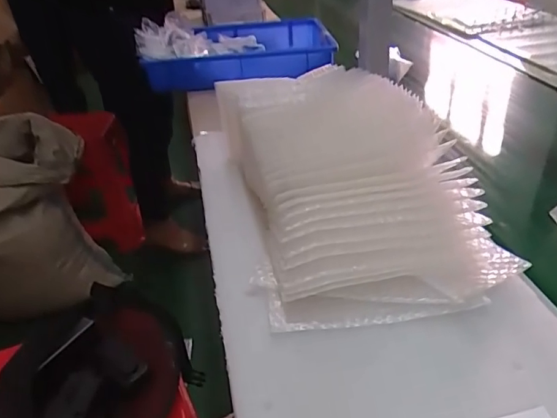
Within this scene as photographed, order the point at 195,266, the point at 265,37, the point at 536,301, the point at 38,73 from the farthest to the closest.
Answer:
the point at 38,73, the point at 195,266, the point at 265,37, the point at 536,301

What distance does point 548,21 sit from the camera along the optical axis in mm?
1303

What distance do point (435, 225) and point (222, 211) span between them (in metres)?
0.300

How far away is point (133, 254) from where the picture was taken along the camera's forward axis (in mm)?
1749

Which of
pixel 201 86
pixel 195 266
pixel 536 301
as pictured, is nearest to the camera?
pixel 536 301

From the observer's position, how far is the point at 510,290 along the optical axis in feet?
1.547

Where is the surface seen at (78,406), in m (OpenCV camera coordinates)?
(-0.235, 0.233, 0.569)

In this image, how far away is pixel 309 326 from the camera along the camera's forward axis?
0.464m

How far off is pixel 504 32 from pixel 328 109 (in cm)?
92.7

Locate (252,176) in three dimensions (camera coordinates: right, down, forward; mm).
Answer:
(-36, -44, 654)

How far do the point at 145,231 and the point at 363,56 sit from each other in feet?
3.990

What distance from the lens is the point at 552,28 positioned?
129.6 cm

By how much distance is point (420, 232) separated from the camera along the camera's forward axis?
48.2 cm

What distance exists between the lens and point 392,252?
0.473 meters

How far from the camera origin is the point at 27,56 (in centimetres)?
235.1

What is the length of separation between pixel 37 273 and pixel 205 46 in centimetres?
82.4

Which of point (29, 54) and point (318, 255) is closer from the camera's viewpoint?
point (318, 255)

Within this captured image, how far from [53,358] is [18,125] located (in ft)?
3.468

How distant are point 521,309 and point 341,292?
0.172 metres

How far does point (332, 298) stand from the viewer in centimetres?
47.3

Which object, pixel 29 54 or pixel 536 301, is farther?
pixel 29 54

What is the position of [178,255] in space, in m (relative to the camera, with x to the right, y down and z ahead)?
(-0.361, 0.169, 1.732)

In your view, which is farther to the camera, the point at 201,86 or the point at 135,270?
the point at 135,270
